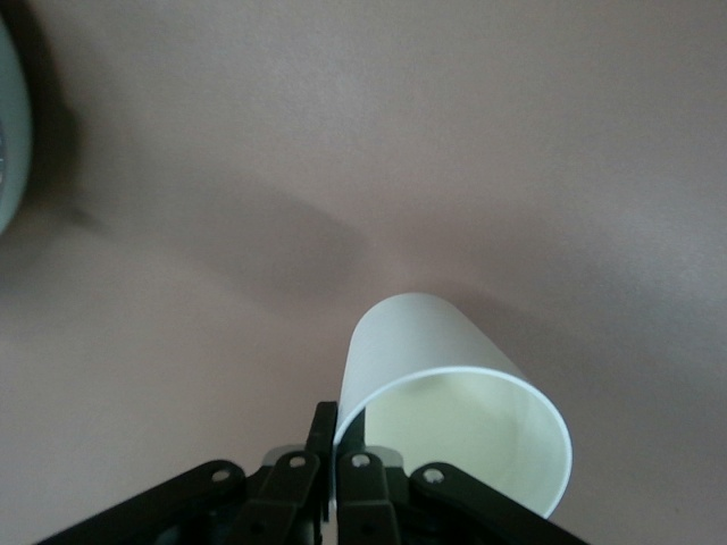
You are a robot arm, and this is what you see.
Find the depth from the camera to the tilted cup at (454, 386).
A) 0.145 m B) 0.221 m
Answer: B
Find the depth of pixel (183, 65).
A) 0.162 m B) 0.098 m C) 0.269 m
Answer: C
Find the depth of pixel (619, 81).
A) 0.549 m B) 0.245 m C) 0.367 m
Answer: B
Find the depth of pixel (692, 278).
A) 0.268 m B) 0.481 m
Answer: A
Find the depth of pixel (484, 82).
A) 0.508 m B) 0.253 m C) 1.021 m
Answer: B
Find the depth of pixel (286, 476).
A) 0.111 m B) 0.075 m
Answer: A
